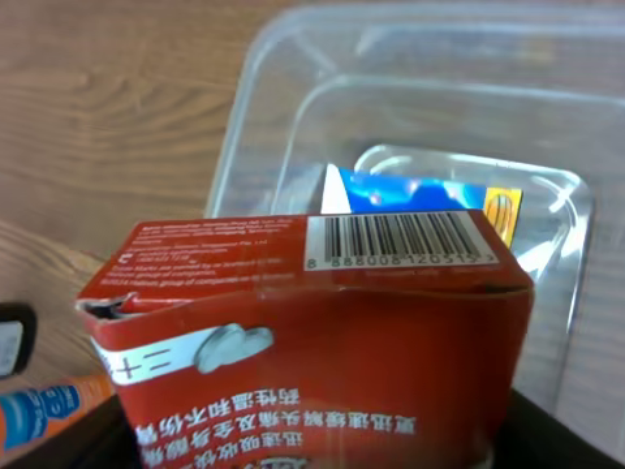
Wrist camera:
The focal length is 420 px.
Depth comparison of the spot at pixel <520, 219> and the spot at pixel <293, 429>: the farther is the spot at pixel <520, 219>.
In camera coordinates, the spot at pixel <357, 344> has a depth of 0.063 meters.
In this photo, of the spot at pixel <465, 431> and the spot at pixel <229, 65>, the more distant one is the spot at pixel <229, 65>.
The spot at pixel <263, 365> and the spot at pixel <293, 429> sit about 0.013 meters from each other.
